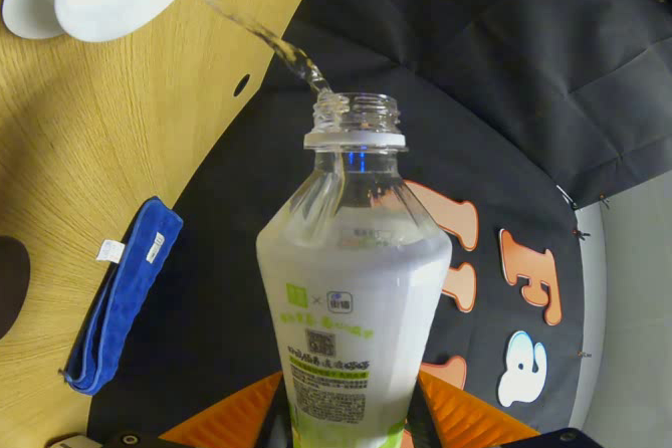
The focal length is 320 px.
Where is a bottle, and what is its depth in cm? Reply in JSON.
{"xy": [354, 245], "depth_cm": 7.6}
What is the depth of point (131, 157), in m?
0.253
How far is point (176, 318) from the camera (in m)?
0.446
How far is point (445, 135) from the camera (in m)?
0.835
